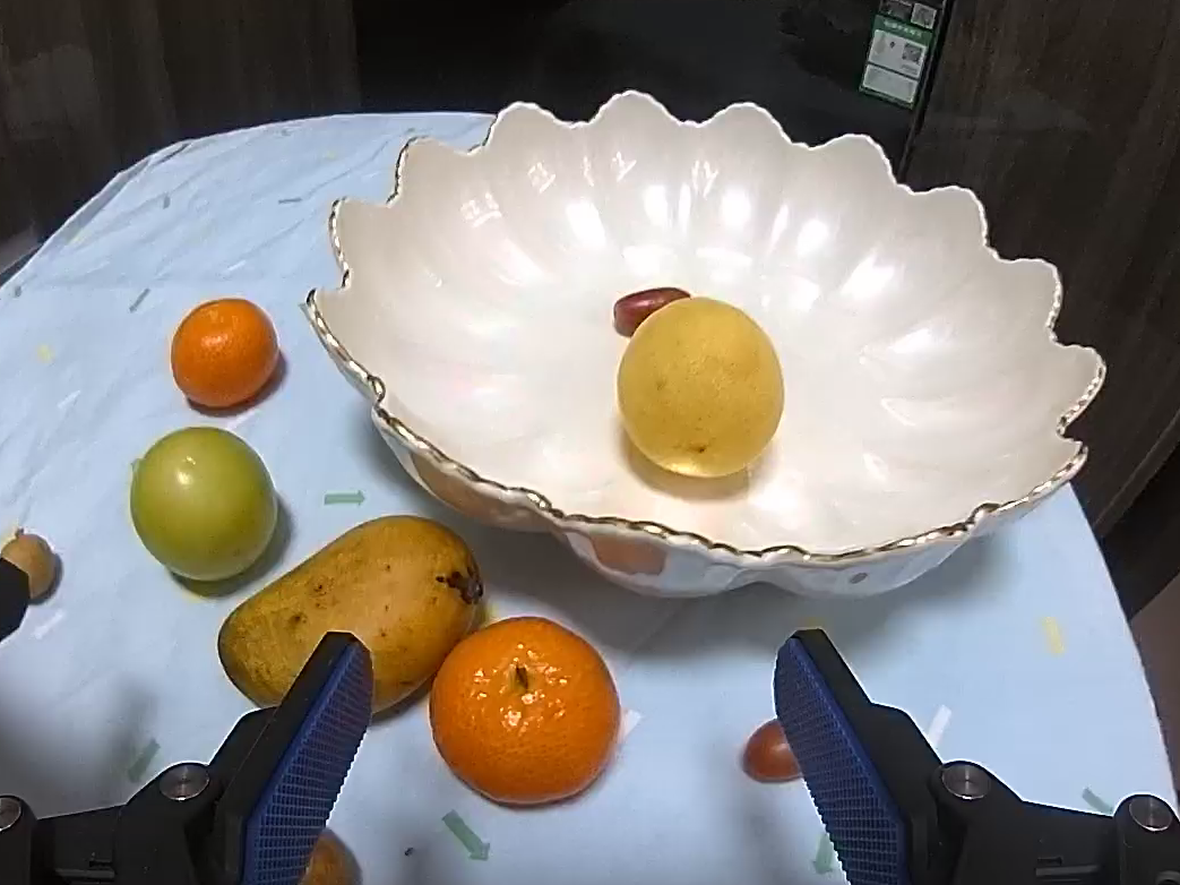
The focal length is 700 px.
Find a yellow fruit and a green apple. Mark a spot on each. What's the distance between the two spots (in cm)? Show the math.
Yellow fruit: at (700, 387), depth ≈ 19.8 cm
Green apple: at (200, 505), depth ≈ 18.1 cm
Offset across the image ≈ 14.9 cm
Depth offset = 19.8 - 18.1 = 1.7 cm
Distance = √(offset across the image² + depth offset²) = √(14.9² + 1.7²) = 15.0 cm
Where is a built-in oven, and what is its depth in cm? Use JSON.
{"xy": [654, 5], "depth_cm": 48.8}
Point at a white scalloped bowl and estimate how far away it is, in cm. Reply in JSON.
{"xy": [956, 534], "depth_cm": 13.8}
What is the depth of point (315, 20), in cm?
63.7
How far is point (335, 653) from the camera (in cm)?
10.1
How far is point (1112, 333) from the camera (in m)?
0.44
